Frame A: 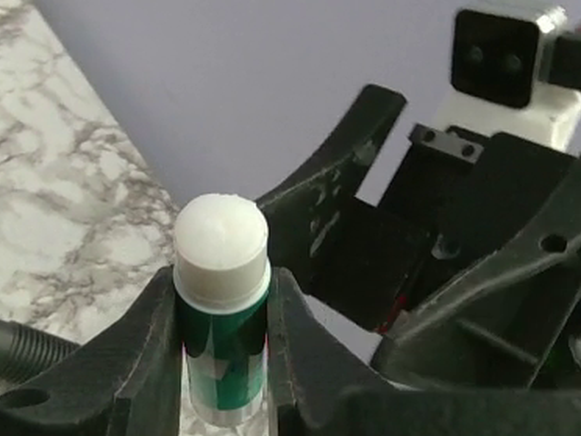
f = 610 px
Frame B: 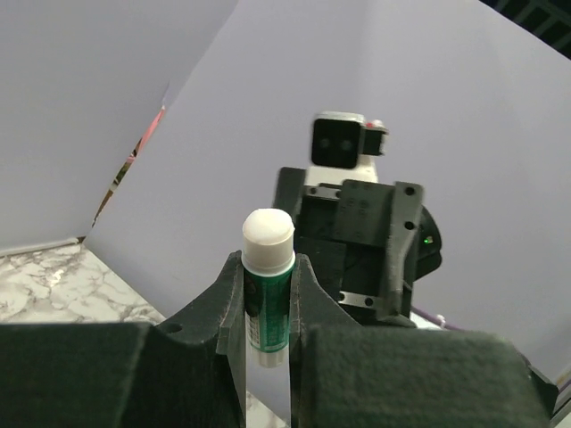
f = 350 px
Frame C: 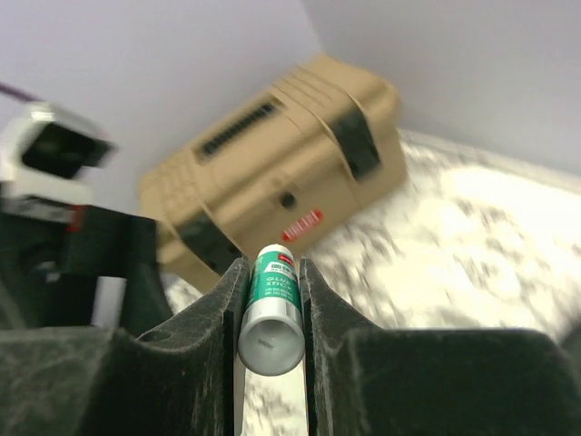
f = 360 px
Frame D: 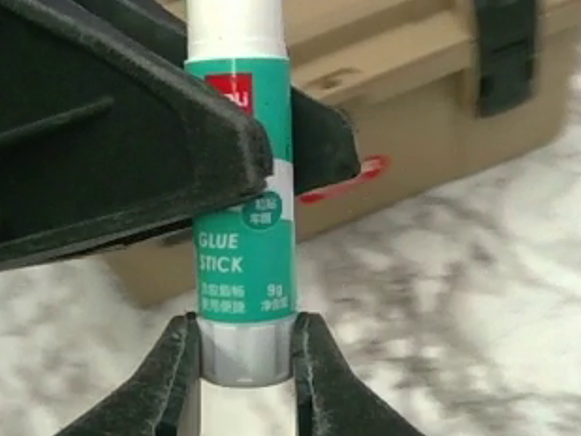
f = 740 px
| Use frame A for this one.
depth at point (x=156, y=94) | 34 inches |
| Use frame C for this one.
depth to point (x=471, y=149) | 25 inches |
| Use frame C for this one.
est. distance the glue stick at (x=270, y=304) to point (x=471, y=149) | 25 inches |
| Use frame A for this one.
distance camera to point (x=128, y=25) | 33 inches |
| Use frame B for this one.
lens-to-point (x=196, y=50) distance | 31 inches |
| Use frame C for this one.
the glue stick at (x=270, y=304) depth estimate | 4 inches |
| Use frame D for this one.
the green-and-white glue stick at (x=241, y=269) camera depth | 5 inches |
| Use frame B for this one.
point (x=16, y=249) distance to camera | 28 inches |
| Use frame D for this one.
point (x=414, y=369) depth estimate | 22 inches |
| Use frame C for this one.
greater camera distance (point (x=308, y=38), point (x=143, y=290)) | point (x=308, y=38) |
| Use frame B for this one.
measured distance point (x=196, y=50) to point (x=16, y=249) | 22 inches |
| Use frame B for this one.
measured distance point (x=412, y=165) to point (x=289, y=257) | 26 inches |
